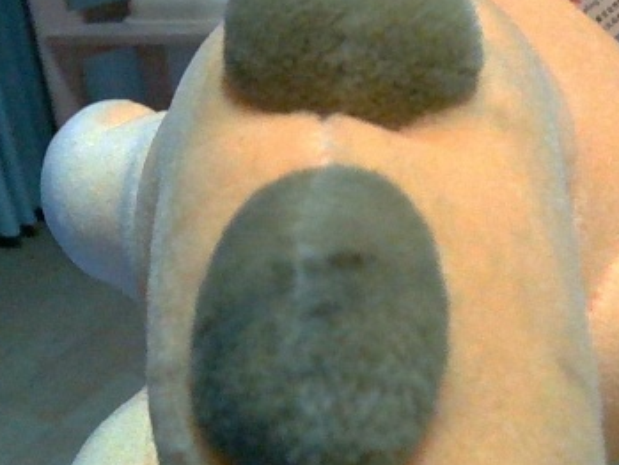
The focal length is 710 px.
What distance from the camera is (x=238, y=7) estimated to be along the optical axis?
0.07m

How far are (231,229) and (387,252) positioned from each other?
1.3cm

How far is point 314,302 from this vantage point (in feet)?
0.17

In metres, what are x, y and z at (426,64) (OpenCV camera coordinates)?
(0.010, -0.015, 0.063)

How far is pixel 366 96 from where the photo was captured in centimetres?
6.1

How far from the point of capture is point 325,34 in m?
0.06

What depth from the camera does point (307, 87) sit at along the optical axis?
61mm

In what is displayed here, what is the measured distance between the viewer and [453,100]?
0.217ft

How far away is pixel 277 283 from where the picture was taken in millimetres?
52

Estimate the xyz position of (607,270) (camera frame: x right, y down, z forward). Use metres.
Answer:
(0.047, 0.006, 0.112)

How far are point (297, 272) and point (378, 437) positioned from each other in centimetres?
1.3

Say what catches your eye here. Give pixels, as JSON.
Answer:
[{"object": "plush toy", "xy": [428, 297]}]

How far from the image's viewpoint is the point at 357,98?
61mm

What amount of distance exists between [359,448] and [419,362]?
1.1cm
